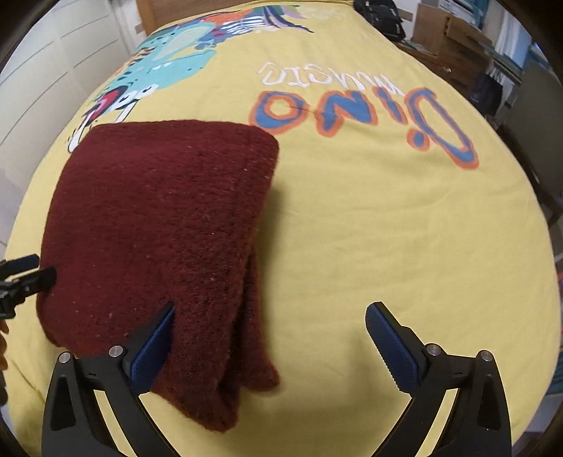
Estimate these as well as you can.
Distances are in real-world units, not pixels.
Report the point-to-point distance between the point at [364, 150] and the point at [279, 209].

11.8 centimetres

What's the camera's distance to the point at [401, 167]?

19.6 centimetres

What's the camera's distance to the point at [240, 85]?

29.2 centimetres

Find the depth of the point at [364, 150].

20.8 centimetres

The point at [279, 209] or the point at [150, 184]: which one is nearer the camera?

the point at [150, 184]

What's the z-distance of the point at [265, 420] from the camera?

11.7 centimetres

